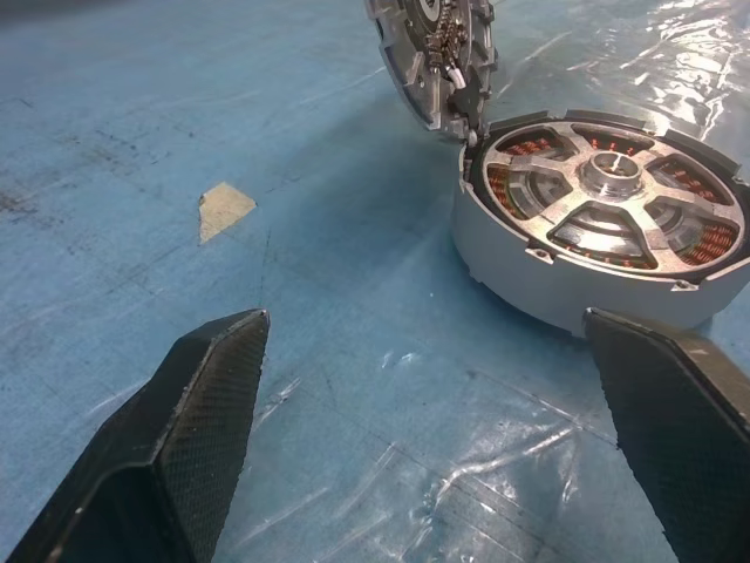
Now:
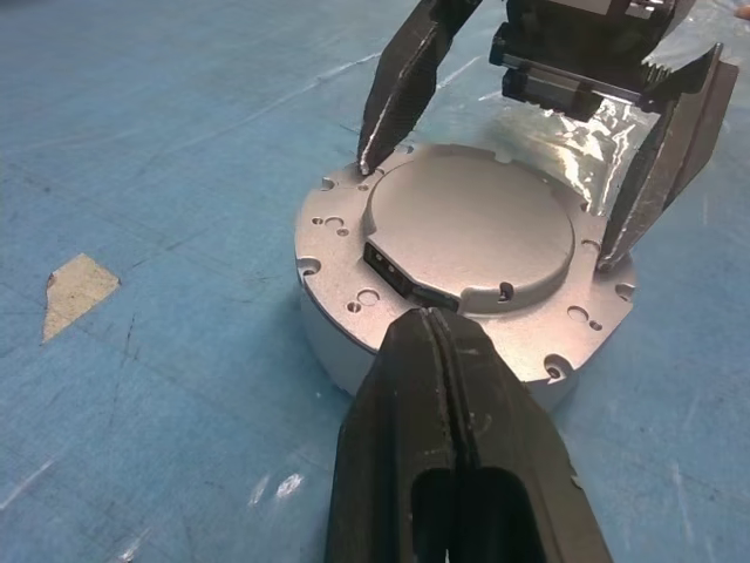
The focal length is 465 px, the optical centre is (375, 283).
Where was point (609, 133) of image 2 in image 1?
[703, 99]
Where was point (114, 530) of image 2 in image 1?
[270, 376]
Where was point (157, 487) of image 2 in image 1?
[301, 350]
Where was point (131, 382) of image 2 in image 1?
[273, 276]
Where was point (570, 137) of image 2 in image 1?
[660, 103]
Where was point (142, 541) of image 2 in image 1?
[294, 386]
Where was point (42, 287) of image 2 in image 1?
[195, 205]
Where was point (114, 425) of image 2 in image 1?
[262, 305]
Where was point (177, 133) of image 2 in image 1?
[293, 93]
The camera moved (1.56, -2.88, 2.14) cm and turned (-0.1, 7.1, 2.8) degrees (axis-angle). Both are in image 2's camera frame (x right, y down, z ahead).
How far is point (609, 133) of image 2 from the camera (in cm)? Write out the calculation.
Match in image 1: (703, 99)
Lens distortion: small
Corrected for the turn = (703, 99) rotated by (0.1, -7.1, -2.8) degrees = (615, 98)
Parallax in y = 98 − 133 = -35 px
Pixels from centre = 98 − 283 = -185 px
Depth = (focal length × move down − pixels from centre × move ahead) ÷ parallax = (465 × (-2.88) − (-185) × 2.14) ÷ (-35) = (-1339.2 − (-395.9)) ÷ (-35) = -943.3 ÷ (-35) = 27.0 cm
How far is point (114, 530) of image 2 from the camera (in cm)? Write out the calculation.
Match in image 1: (270, 376)
Lens distortion: small
Corrected for the turn = (270, 376) rotated by (0.1, -7.1, -2.8) degrees = (212, 385)
Parallax in y = 385 − 530 = -145 px
Pixels from centre = 385 − 283 = 102 px
Depth = (focal length × move down − pixels from centre × move ahead) ÷ parallax = (465 × (-2.88) − 102 × 2.14) ÷ (-145) = (-1339.2 − 218.28) ÷ (-145) = -1557.48 ÷ (-145) = 10.7 cm
